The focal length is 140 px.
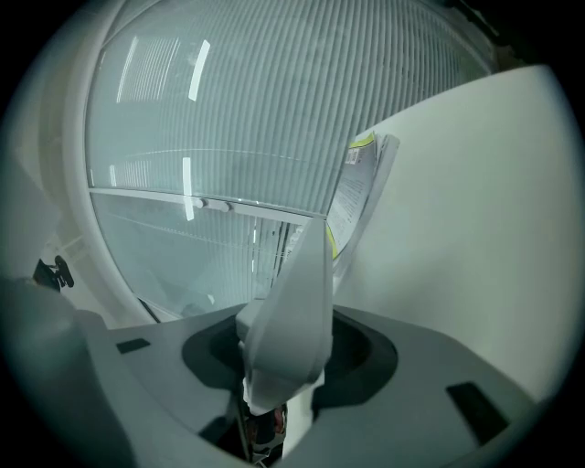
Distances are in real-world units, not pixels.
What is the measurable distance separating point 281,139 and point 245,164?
0.407 feet

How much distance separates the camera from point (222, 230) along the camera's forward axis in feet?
1.535

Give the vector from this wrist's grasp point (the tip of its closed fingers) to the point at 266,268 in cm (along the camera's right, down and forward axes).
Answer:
(-9.9, 9.0, 43.1)

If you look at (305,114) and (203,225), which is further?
(203,225)

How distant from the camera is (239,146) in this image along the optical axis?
33.4cm

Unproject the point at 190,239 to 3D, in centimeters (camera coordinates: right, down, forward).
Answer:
(-42.5, 2.6, 49.7)

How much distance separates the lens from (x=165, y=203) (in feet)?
1.393

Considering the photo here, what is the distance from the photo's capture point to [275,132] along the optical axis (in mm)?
316

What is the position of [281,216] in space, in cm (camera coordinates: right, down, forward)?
(-3.4, -5.1, 42.1)

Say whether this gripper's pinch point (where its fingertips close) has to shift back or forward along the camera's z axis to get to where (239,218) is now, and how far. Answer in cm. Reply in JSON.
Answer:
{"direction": "forward", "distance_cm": 33.5}

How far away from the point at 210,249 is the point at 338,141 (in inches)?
23.17

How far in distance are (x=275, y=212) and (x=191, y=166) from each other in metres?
0.316

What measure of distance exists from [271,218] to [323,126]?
0.989 feet

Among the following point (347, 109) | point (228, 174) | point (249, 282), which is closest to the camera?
point (347, 109)

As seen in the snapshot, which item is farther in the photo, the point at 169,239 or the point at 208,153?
the point at 169,239

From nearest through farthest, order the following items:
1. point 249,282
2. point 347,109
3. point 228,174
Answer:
point 347,109 → point 228,174 → point 249,282

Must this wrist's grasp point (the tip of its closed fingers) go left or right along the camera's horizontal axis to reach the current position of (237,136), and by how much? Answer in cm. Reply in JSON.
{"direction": "left", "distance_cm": 14.7}

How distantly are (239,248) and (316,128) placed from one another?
0.464 meters

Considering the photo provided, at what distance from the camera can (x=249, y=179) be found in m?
0.379

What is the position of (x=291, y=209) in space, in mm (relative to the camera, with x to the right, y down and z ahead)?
(-6, -70, 415)

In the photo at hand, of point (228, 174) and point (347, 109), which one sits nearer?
point (347, 109)

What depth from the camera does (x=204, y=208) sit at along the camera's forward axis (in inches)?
16.93

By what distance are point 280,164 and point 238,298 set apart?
0.664 metres

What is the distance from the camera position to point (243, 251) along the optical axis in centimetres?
50.6

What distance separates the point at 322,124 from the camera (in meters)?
0.299

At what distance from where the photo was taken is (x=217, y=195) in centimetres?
40.4

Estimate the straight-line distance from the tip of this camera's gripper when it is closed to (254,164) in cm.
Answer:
36.6
